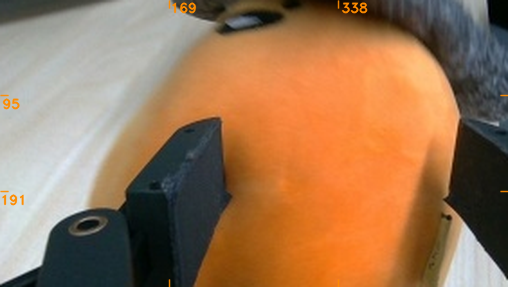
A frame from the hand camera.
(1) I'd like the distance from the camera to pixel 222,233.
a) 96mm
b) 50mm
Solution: a)
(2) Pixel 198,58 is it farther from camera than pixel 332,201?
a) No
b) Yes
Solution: b)
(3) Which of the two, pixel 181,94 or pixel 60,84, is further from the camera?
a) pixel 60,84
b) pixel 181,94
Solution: a)
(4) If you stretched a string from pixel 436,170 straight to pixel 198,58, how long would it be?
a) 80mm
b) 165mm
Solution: a)
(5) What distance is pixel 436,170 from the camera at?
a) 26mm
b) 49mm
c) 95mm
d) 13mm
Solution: c)
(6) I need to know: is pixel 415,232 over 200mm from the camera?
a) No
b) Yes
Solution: a)
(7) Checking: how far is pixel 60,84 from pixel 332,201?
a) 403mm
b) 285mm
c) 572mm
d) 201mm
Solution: d)
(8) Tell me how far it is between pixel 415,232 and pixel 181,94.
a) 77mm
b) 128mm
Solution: a)
